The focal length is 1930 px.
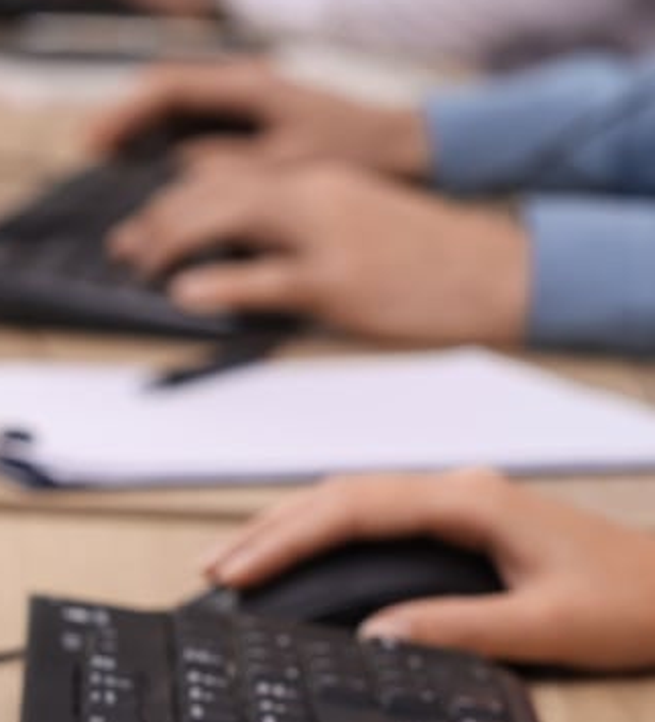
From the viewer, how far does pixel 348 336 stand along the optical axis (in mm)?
1166

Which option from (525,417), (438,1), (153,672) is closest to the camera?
(153,672)

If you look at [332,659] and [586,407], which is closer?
[332,659]

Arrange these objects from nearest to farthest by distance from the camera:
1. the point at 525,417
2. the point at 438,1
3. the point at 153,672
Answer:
the point at 153,672 → the point at 525,417 → the point at 438,1

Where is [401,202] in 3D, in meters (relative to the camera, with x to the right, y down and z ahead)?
(0.05, -0.10, 1.20)

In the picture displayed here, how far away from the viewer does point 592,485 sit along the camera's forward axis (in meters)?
0.95

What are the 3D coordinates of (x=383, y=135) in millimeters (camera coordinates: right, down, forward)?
(44, -177, 1541)

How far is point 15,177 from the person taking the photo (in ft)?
4.85

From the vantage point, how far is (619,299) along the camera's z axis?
3.82ft

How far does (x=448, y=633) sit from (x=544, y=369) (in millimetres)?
403

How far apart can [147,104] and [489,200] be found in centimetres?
28

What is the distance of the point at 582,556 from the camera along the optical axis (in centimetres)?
79

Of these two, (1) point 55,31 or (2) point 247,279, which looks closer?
(2) point 247,279

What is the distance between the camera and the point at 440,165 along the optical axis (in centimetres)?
155

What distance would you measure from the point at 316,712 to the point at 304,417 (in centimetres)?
35

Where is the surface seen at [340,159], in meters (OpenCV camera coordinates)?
(0.01, -0.16, 1.51)

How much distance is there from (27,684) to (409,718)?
0.14m

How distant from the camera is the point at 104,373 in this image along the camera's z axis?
3.45 ft

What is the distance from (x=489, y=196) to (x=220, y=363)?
56 centimetres

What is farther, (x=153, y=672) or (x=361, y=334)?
(x=361, y=334)

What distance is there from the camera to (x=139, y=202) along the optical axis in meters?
1.30

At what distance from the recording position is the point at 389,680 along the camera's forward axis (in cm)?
70

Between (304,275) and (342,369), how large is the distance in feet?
0.25
